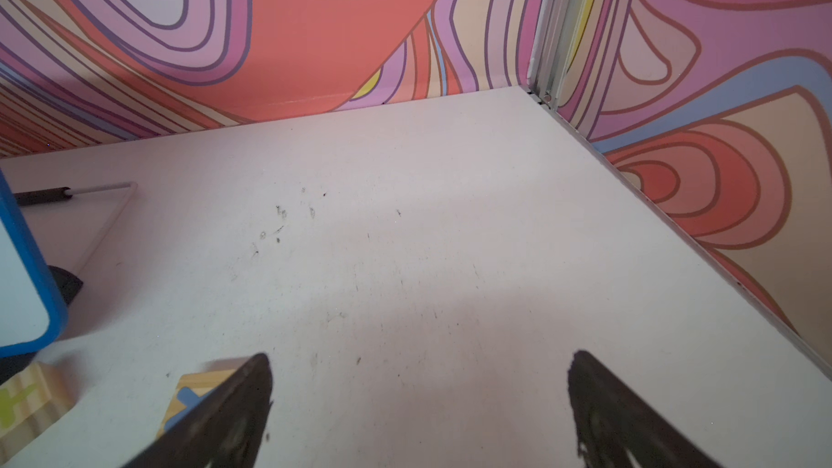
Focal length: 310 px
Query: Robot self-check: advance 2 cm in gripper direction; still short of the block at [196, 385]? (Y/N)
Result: Y
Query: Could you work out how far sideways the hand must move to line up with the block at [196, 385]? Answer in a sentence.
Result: Relative to the jaws, the side-to-side position of the block at [196, 385] is 12.1 cm to the left.
